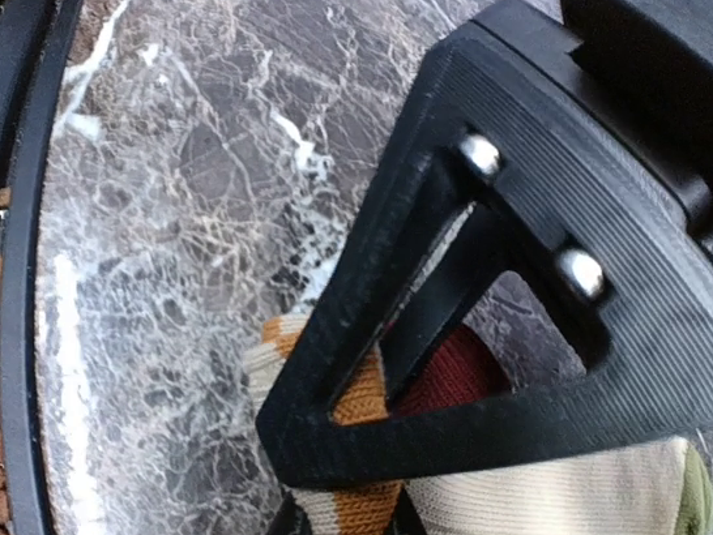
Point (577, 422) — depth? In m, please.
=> 0.045 metres
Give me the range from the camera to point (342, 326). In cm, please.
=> 7.0 centimetres
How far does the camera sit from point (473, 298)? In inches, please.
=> 4.1 inches
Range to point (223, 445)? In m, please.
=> 0.099 metres
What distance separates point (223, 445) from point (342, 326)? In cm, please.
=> 5.3 centimetres
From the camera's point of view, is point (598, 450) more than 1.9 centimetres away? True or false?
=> True
